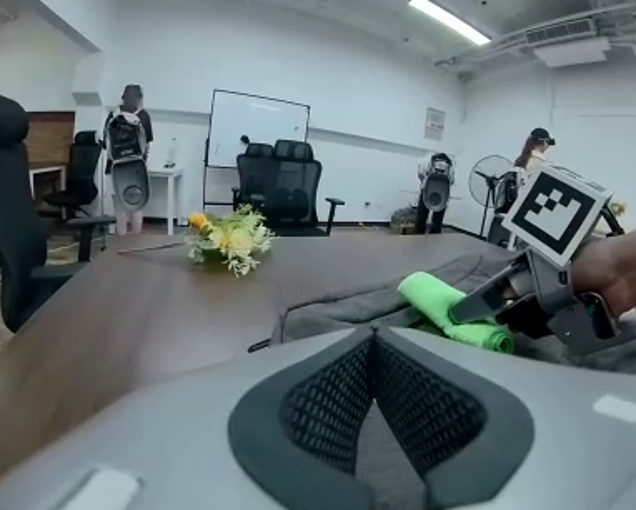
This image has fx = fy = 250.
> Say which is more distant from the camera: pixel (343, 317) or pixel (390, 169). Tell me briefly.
For pixel (343, 317) versus pixel (390, 169), the deeper object is pixel (390, 169).
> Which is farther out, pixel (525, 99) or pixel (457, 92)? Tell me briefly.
Between pixel (525, 99) and pixel (457, 92), the one lying at greater depth is pixel (457, 92).
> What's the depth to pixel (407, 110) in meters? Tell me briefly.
The camera is separated from pixel (407, 110) by 3.39 metres.
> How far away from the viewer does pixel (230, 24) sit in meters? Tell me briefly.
The depth of pixel (230, 24) is 2.35 metres.
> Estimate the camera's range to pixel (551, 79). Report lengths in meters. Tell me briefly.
The estimated depth of pixel (551, 79) from the camera is 1.95 metres.
